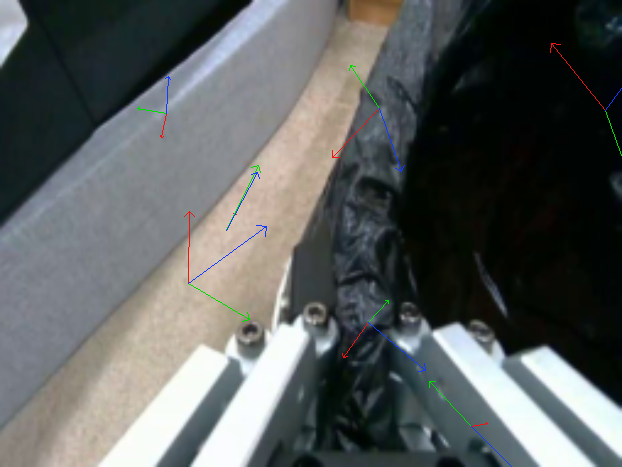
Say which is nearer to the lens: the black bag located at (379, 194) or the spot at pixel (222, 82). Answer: black bag located at (379, 194)
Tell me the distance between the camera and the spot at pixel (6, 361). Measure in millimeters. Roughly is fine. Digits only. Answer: 394
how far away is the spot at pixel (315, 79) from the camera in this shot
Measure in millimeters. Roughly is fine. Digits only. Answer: 768
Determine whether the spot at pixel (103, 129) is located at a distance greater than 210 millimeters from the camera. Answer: yes
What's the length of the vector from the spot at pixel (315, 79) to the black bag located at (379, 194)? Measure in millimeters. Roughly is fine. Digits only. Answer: 702
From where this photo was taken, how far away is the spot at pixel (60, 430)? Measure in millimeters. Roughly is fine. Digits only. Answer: 420
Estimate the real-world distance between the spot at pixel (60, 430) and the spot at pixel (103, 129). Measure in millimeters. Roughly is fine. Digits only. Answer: 299
